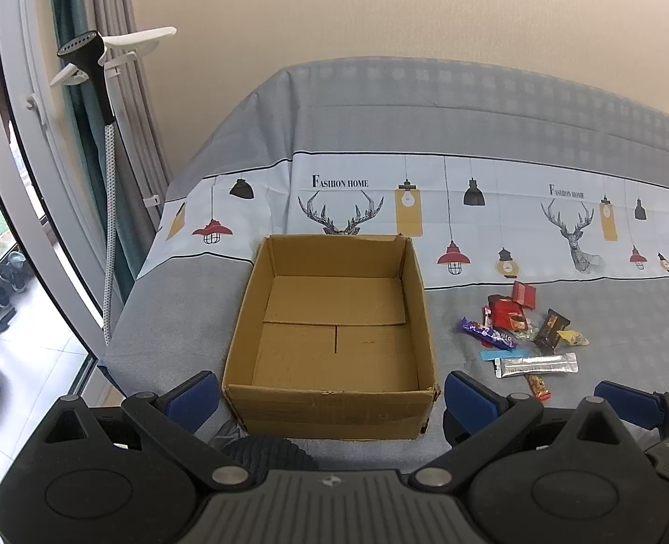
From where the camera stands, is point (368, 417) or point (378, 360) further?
point (378, 360)

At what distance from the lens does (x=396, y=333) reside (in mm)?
608

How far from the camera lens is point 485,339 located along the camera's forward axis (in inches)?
23.60

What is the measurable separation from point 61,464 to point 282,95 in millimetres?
884

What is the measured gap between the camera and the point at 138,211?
907 mm

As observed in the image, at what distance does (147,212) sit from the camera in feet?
2.995

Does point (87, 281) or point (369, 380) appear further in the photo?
point (87, 281)

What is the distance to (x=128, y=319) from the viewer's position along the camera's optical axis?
0.475 metres

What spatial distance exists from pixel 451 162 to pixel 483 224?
6.49 inches

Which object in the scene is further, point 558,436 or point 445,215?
point 445,215

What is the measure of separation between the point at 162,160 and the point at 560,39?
4.405ft

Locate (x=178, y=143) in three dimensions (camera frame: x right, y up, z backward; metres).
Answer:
(-0.535, 0.451, -1.059)

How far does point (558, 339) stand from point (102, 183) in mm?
1206

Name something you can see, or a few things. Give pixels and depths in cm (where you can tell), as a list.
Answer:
- wall (390, 17): 76.2 cm
- open cardboard box (334, 333): 61.5 cm
- window (8, 212)
- garment steamer (96, 69): 56.3 cm
- bed (483, 119): 75.9 cm

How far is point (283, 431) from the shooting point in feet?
1.598

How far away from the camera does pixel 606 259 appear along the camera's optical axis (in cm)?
73.2

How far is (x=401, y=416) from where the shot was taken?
44.3 cm

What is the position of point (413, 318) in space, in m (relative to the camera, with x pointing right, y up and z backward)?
(0.135, -0.078, -0.580)
